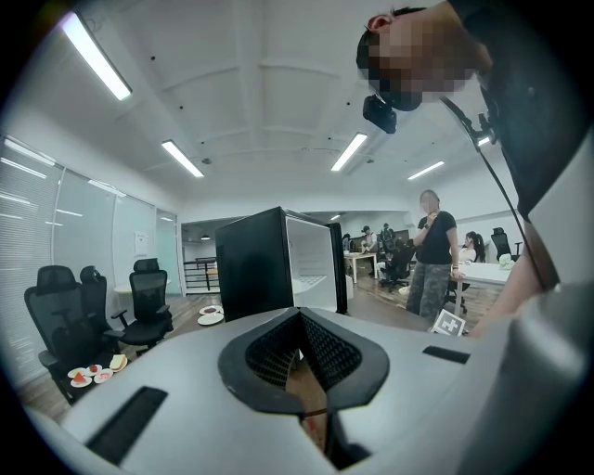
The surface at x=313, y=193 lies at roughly 12.9 feet from the camera.
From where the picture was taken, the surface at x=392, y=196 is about 14.0 feet away.
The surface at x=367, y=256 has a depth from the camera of 11.7 feet.
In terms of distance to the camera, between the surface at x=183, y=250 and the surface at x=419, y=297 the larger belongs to the surface at x=183, y=250.
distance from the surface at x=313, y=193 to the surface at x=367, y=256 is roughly 7.6 feet
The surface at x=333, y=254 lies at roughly 2.3 feet from the camera.
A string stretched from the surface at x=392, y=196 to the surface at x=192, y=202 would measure 21.0 feet.
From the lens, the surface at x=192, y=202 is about 11.3 feet away.
